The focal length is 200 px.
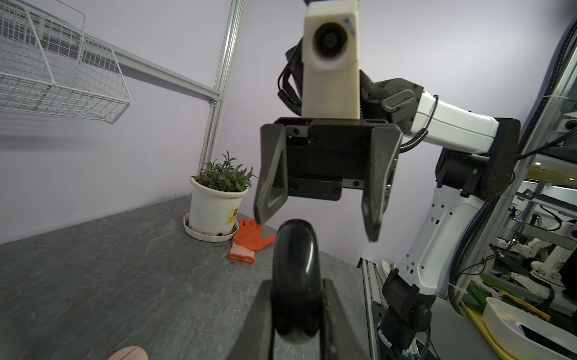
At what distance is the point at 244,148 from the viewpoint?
2.777ft

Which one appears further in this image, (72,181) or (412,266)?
(72,181)

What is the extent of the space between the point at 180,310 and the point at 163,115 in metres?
0.537

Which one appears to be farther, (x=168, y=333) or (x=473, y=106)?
(x=473, y=106)

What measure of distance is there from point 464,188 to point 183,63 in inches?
31.48

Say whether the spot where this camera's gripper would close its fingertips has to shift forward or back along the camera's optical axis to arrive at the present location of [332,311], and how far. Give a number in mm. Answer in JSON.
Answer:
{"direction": "back", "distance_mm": 21}

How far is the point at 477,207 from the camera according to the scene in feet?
1.173

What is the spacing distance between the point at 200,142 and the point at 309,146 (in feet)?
2.580

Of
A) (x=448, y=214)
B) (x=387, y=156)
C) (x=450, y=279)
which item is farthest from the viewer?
(x=450, y=279)

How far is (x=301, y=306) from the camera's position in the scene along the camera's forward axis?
0.073 meters

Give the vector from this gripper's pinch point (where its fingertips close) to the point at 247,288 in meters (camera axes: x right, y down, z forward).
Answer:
(-0.100, 0.186, 0.366)

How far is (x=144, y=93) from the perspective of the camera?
57.1cm

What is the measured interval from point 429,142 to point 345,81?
0.239m

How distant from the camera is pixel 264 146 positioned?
150 millimetres

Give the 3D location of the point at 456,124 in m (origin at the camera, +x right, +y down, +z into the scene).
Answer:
(0.254, -0.077, 0.313)

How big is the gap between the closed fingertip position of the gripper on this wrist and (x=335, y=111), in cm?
13.5

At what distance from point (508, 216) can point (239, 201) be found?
2.624 feet

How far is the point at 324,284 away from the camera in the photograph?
87mm

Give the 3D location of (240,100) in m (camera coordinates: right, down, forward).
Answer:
(-0.210, -0.294, 0.828)

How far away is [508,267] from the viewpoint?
1.004 meters

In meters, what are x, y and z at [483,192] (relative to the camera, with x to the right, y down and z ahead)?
(0.322, 0.024, 0.341)

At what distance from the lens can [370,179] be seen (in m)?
0.122

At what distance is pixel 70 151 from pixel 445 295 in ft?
3.712

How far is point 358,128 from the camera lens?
0.516ft

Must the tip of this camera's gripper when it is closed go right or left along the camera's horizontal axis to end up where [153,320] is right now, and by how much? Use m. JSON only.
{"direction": "left", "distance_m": 0.229}

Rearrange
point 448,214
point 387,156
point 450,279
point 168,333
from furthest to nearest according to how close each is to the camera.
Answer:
point 450,279 → point 448,214 → point 168,333 → point 387,156

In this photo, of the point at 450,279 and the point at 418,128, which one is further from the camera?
the point at 450,279
